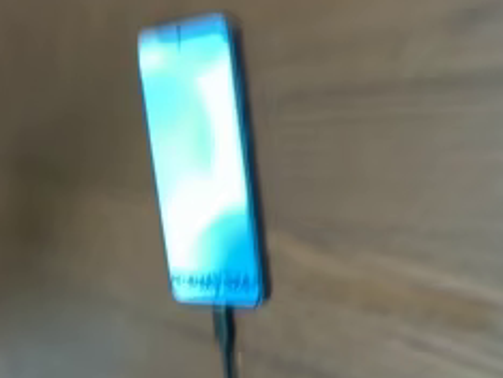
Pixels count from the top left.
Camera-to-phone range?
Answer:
38.3 cm
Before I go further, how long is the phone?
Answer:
16.2 cm
